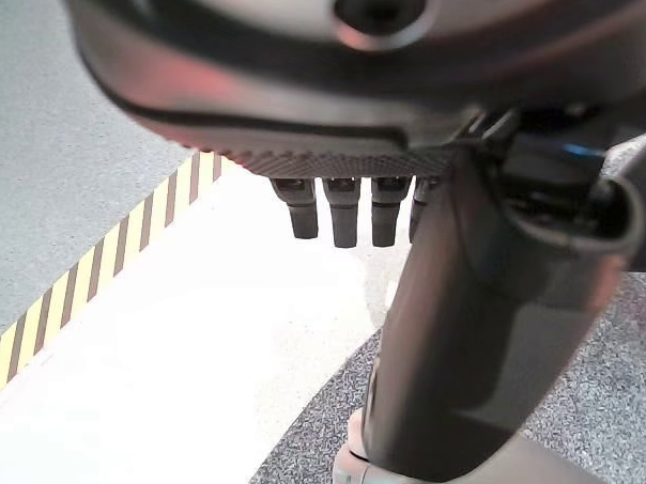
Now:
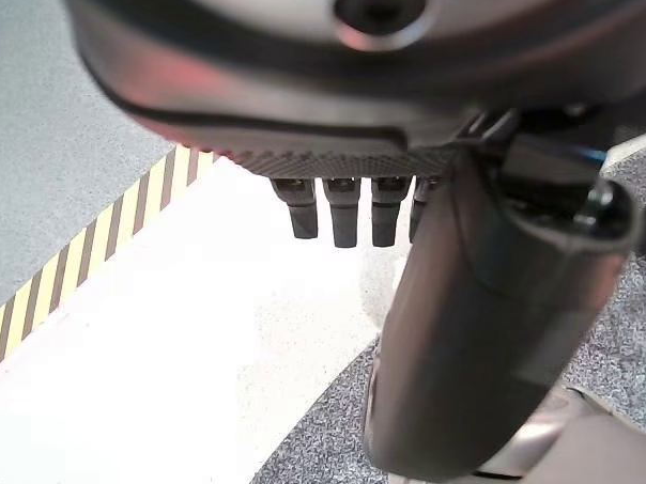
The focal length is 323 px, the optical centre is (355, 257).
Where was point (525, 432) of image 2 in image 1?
hidden
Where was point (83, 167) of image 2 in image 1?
[93, 190]
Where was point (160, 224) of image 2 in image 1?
[164, 242]
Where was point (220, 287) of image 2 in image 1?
[218, 299]
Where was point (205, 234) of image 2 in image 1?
[204, 250]
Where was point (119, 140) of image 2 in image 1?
[125, 164]
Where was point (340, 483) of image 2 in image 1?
out of view
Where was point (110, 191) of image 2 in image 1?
[117, 212]
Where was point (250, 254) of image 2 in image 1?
[245, 268]
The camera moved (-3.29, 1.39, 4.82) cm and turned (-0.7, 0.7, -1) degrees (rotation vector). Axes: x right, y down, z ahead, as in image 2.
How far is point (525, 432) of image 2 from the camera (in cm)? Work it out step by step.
In image 1: hidden, so can't triangulate
Estimated depth ≈ 16.2 cm
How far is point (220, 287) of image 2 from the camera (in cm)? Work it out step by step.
In image 1: (218, 299)
Lens distortion: small
With the camera's turn undone = (218, 299) rotated by (0.7, -0.7, 1) degrees = (213, 293)
Disparity in x = 213 - 220 = -7 px, too small to triangulate
Estimated depth ≈ 53.8 cm
